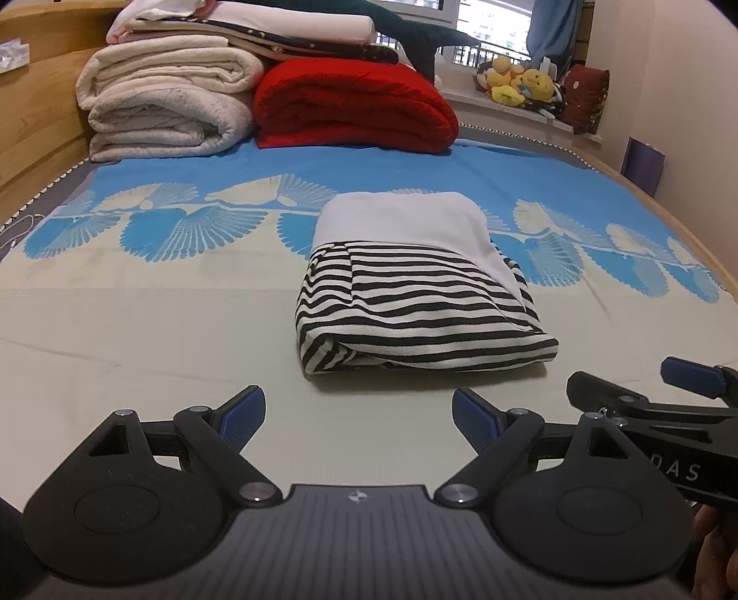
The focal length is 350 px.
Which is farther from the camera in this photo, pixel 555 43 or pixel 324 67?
pixel 555 43

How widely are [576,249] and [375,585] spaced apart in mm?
695

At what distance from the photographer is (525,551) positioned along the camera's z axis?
41mm

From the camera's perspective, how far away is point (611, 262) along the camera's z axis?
0.56 meters

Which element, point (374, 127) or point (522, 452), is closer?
point (522, 452)

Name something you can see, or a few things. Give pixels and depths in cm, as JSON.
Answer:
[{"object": "bed sheet", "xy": [139, 333], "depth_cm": 33.4}, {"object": "red quilt", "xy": [351, 111], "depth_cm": 79.7}]

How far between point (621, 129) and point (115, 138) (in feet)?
6.63

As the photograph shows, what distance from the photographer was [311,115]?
2.623 feet

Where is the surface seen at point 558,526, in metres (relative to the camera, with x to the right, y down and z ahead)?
(0.035, 0.039, 0.044)

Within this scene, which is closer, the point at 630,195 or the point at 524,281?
the point at 524,281

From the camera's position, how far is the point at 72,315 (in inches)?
13.30

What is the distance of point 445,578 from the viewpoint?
39 millimetres

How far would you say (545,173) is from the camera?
932mm

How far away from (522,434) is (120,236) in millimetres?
624

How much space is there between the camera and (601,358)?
1.176ft

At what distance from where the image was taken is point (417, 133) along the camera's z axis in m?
0.86

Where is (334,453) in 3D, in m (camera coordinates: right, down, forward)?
(-0.022, 0.118, 0.262)

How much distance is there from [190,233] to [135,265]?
0.345 ft
